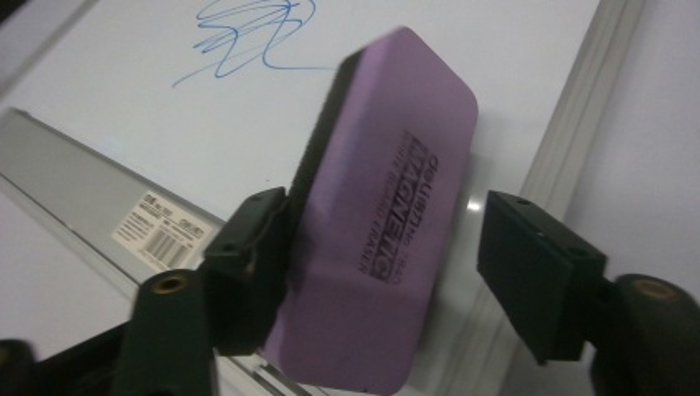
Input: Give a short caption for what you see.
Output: Magnetic eraser between gripper fingers at a whiteboard
Input: camera to the point at [474, 75] distance pls
(Unit: cm) Roughly is fine. Digits only.
Output: 18
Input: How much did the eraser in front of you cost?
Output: Can't tell from the photo.
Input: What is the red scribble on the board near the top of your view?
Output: The scribble is blue, not red; it's just loose looping lines.
Input: Give the depth of the eraser located at [397, 190] relative to the camera. (Unit: cm) Roughly is fine. Digits only.
Output: 10
Input: Please report the distance between the lens and the point at [595, 150]. (Unit: cm) Roughly is fine. Digits only.
Output: 15
